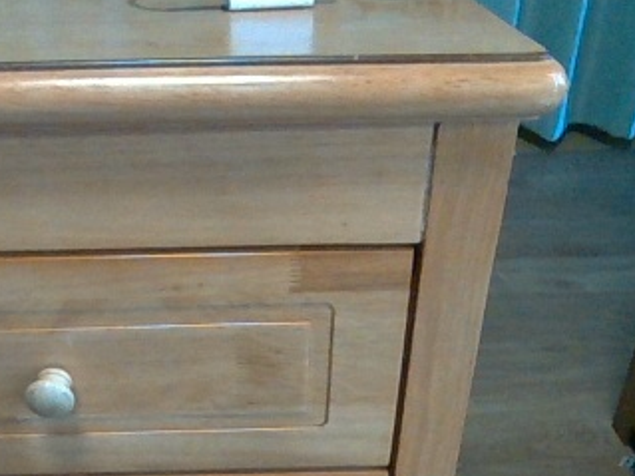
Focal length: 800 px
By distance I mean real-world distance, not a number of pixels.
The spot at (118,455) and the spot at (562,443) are 572 millimetres apart.
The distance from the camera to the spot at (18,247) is 373 millimetres.
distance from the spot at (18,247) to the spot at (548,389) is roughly 722 millimetres
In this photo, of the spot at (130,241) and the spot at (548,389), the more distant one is the spot at (548,389).
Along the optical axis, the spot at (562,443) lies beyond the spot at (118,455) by 422 millimetres.
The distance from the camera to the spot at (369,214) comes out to 387 millimetres.
